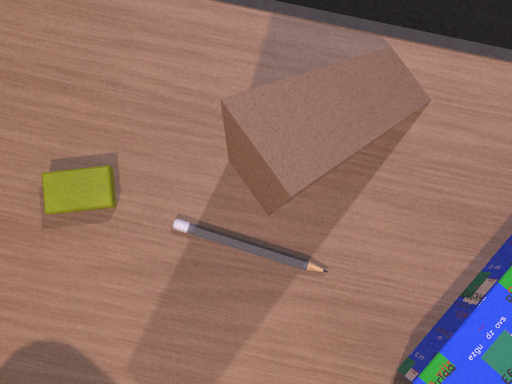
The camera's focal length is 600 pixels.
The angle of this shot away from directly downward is 5 deg.
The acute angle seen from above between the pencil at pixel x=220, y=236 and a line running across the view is 17 deg.
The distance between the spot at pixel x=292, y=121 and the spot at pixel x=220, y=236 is 5.9 in.
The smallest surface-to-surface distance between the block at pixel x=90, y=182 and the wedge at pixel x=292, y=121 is 3.0 in.
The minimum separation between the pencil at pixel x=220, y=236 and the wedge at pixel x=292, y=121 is 0.8 in.
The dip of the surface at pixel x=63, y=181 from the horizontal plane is 0 deg.
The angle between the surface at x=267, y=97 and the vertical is 37 deg.
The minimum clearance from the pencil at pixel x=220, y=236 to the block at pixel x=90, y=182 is 1.5 in.
